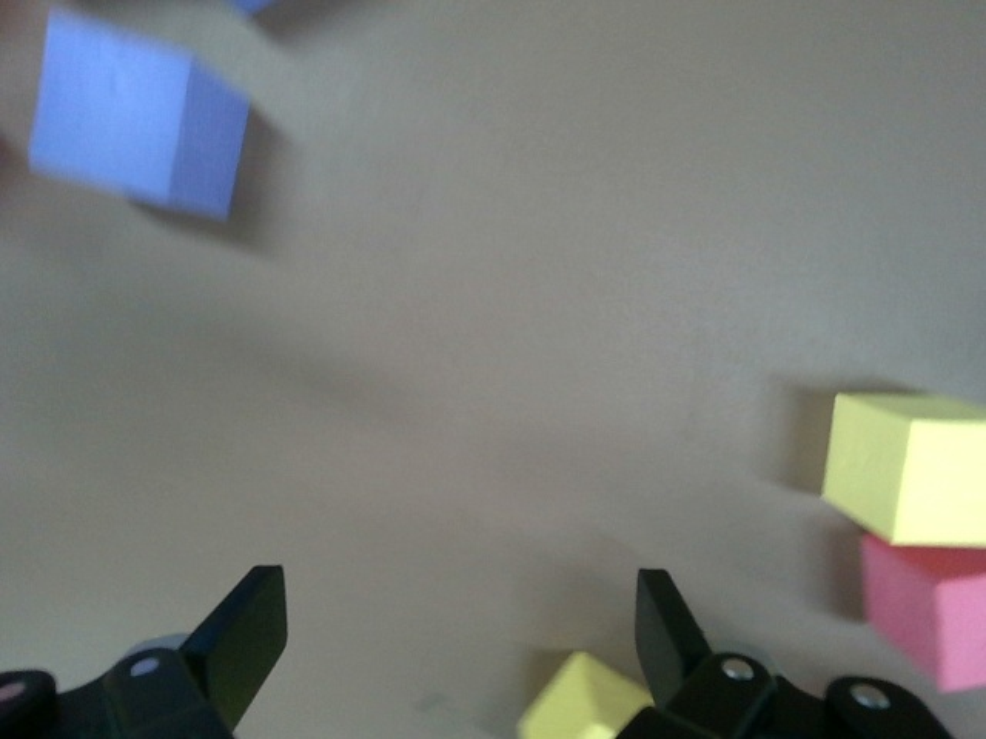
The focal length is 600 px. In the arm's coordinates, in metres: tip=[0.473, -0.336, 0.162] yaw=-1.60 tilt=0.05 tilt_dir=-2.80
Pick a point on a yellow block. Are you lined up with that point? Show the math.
Yellow block: pixel (911, 462)
Where the gripper would land: (474, 448)
Error right in the image ≈ 0.202 m
Error up in the image ≈ 0.004 m
Image right, in the arm's axes = (cos(yaw), sin(yaw)) = (cos(-1.60), sin(-1.60)) = (-0.029, -1.000)
Image up, in the arm's axes = (-sin(yaw), cos(yaw)) = (1.000, -0.029)
Move = error right × image right + error up × image up = 0.202 × (-0.029, -1.000) + 0.004 × (1.000, -0.029) = (-0.002, -0.202) m
Goal = tip + move = (0.473, -0.336) + (-0.002, -0.202) = (0.471, -0.538) m
Length of the move = √((-0.002)² + (-0.202)²) = 0.202 m
Lined up (within 0.02 m)? 0.202 ≥ 0.02, so no
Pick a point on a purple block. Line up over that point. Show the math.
Purple block: pixel (139, 113)
Where the gripper would land: (474, 448)
Error right in the image ≈ -0.134 m
Error up in the image ≈ 0.162 m
Image right, in the arm's axes = (cos(yaw), sin(yaw)) = (cos(-1.60), sin(-1.60)) = (-0.029, -1.000)
Image up, in the arm's axes = (-sin(yaw), cos(yaw)) = (1.000, -0.029)
Move = error right × image right + error up × image up = -0.134 × (-0.029, -1.000) + 0.162 × (1.000, -0.029) = (0.166, 0.129) m
Goal = tip + move = (0.473, -0.336) + (0.166, 0.129) = (0.639, -0.207) m
Length of the move = √(0.166² + 0.129²) = 0.210 m
Already lined up (within 0.02 m)? 0.210 ≥ 0.02, so no
